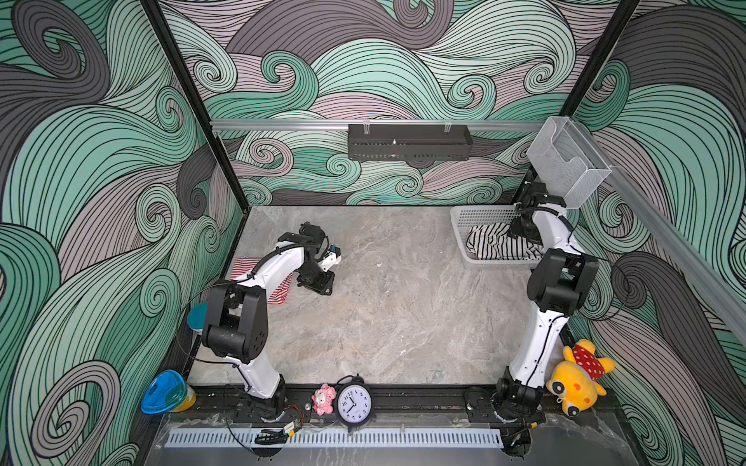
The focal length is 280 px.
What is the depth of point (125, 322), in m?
0.664
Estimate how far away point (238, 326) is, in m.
0.469
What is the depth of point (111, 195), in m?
0.620
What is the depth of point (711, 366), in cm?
55.8
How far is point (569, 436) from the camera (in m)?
0.709
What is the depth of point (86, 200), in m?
0.566
